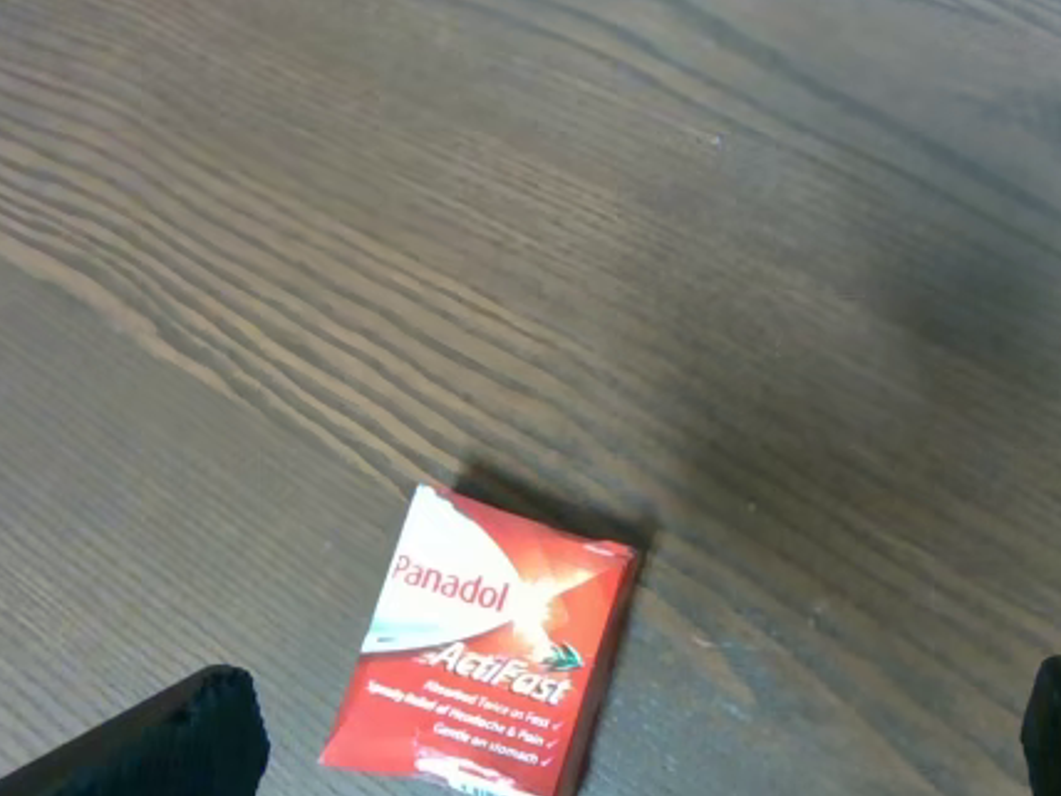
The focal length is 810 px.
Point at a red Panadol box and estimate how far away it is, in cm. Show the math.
Location: (477, 688)
Endpoints: (445, 782), (524, 518)
Size in the image = √((524 - 445)² + (782 - 518)²) = 276 px
True size ≈ 7.7 cm
Depth = focal length · true size / size in the image = 810 · 7.7 / 276 = 22.6 cm
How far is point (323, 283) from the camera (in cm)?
31.5
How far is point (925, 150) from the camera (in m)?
0.314
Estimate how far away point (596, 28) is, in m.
0.346
